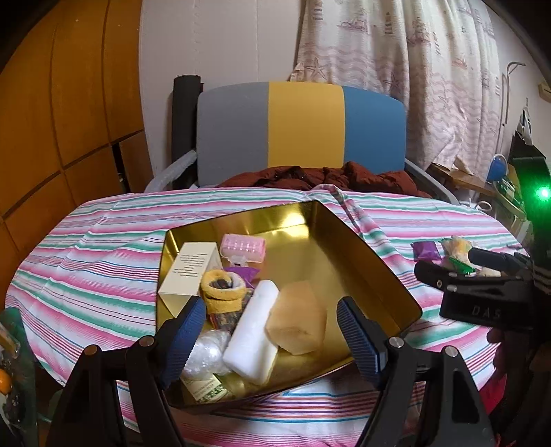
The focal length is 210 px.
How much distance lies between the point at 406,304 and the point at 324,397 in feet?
0.460

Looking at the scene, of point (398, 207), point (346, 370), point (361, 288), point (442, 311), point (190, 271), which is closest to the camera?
point (442, 311)

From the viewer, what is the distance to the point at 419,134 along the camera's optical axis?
84.8cm

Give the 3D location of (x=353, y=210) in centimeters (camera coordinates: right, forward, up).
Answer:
(17.9, 43.3, 6.4)

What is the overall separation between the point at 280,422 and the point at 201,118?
3.868ft

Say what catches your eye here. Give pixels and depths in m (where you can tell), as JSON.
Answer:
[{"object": "pink curler", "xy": [243, 248], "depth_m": 0.312}, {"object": "dark red garment", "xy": [327, 177], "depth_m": 0.857}, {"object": "curtain", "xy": [396, 69]}, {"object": "gold tin box", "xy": [344, 241], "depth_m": 0.321}, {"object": "tan sponge", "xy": [298, 318], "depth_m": 0.184}, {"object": "white roll", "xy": [253, 332], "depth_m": 0.174}]

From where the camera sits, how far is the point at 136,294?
0.276 meters

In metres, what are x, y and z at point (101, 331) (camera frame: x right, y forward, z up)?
(-0.245, 0.213, -0.133)

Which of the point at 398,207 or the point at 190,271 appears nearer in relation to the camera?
the point at 190,271

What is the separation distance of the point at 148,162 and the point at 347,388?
161.6cm

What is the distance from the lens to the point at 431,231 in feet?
1.320

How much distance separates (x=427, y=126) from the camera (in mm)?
779

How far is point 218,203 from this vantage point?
0.490 metres

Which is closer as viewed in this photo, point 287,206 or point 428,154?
point 287,206

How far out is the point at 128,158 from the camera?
1.009m

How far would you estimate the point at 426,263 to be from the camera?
137mm

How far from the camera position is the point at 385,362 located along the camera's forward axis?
0.064 meters

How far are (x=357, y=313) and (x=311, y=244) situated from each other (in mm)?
272
